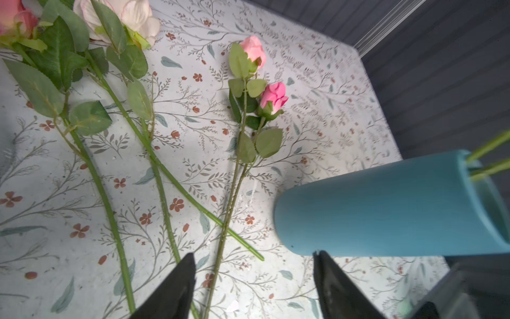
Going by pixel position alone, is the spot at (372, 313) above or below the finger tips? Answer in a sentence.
The spot at (372, 313) appears below the finger tips in the image.
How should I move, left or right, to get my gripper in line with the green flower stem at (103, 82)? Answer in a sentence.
Measured against the claw, the green flower stem at (103, 82) lies left.
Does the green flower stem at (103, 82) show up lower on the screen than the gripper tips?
No.
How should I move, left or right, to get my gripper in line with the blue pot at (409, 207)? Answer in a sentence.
Measured against the claw, the blue pot at (409, 207) lies right.
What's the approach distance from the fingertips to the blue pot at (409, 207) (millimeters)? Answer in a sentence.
The forward distance from the fingertips along the tool axis to the blue pot at (409, 207) is 46mm.
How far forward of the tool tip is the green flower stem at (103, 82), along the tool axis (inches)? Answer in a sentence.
The fingertips would draw even with the green flower stem at (103, 82) after a forward move of 7in.
